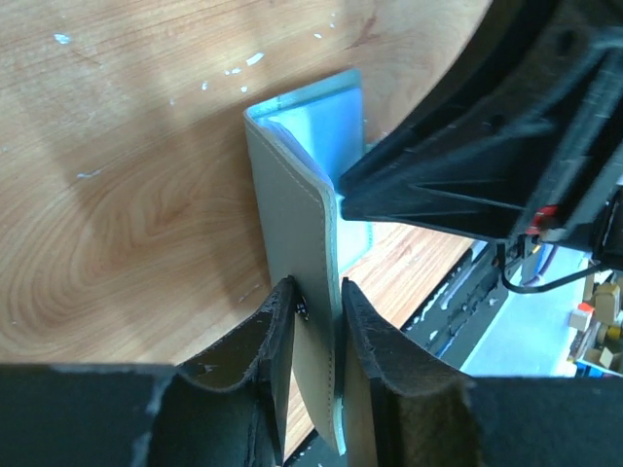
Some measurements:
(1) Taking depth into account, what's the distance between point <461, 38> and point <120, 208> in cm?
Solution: 24.8
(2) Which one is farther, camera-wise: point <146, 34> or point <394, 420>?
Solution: point <146, 34>
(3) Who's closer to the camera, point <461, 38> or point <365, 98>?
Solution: point <365, 98>
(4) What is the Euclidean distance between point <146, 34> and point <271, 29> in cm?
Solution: 5.4
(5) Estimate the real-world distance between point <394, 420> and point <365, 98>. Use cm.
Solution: 20.2
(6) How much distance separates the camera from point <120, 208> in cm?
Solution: 14.6
